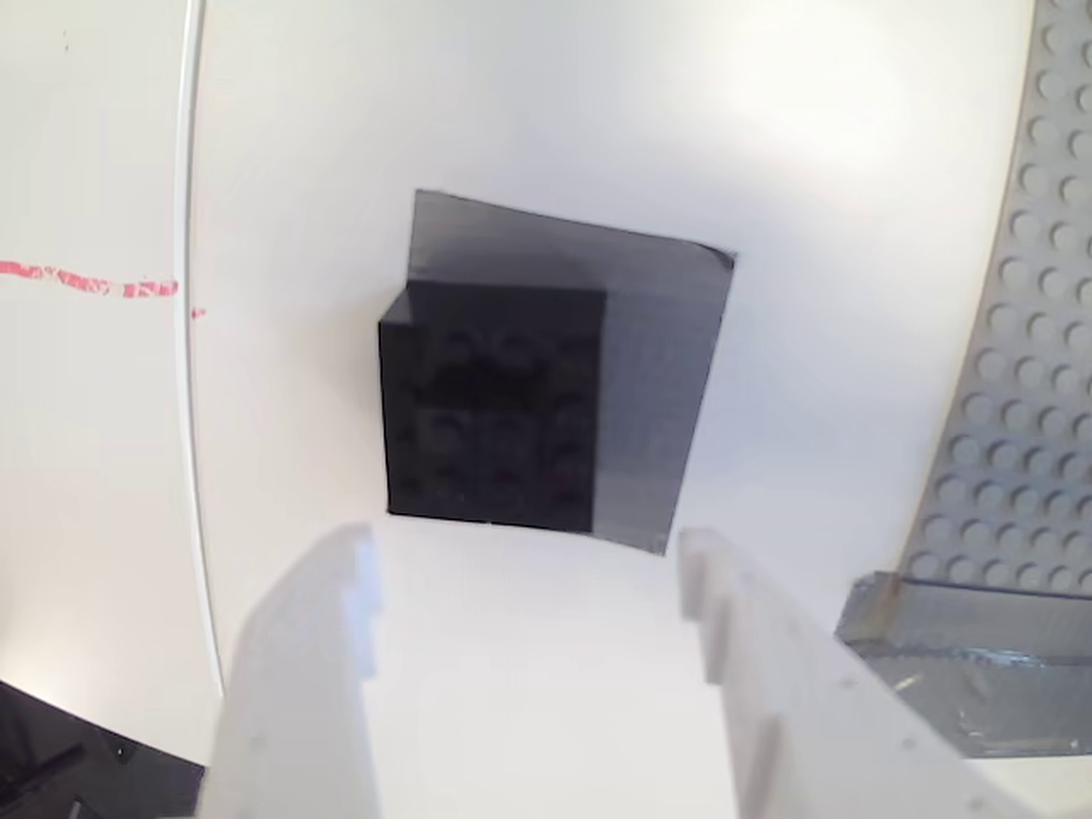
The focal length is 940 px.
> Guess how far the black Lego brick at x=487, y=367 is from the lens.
13.2 centimeters
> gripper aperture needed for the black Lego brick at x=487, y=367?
3.1 centimeters
